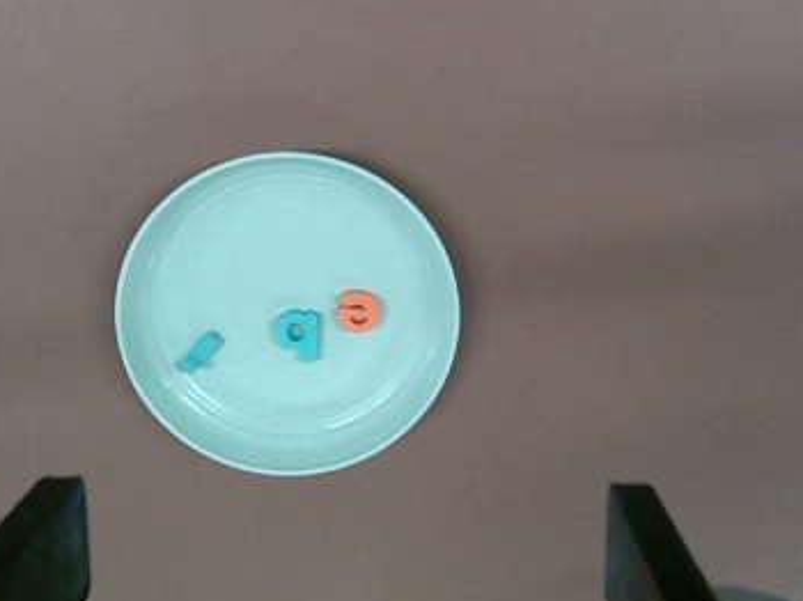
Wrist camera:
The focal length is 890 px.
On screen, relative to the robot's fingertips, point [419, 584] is lower.
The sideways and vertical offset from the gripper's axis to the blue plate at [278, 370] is 6.8 centimeters left and 10.0 centimeters down.
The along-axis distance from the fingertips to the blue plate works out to 37.1 centimeters.
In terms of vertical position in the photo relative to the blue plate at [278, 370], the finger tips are further down.
